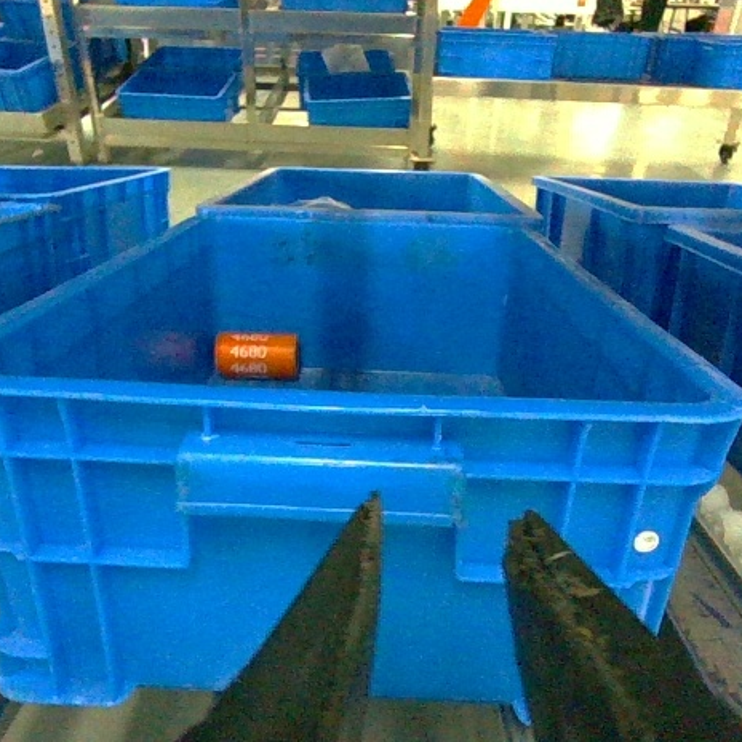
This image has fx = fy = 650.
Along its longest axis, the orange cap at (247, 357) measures 7.6 cm.
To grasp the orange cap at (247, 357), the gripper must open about 4.1 cm.
